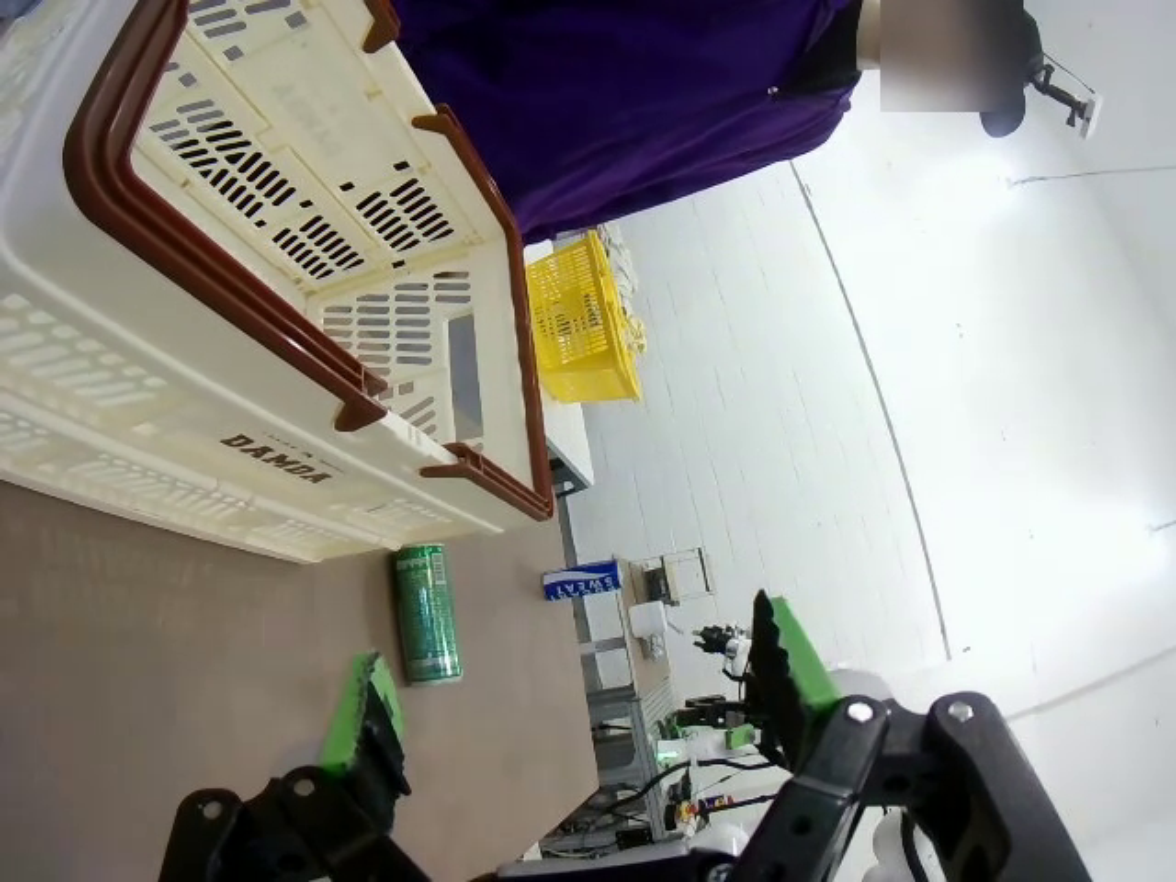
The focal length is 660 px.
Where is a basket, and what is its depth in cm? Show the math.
Location: (581, 326)
Edge pixels: (570, 245), (594, 399)
Apparent size = √((594 − 570)² + (399 − 245)²) = 156 px
True size ≈ 35.2 cm
Distance = focal length × true size / apparent size = 660 × 35.2 / 156 = 148.9 cm
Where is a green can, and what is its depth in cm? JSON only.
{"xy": [423, 574], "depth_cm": 58.5}
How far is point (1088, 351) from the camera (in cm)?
338.4
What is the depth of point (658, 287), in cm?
464.9
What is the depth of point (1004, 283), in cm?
368.8
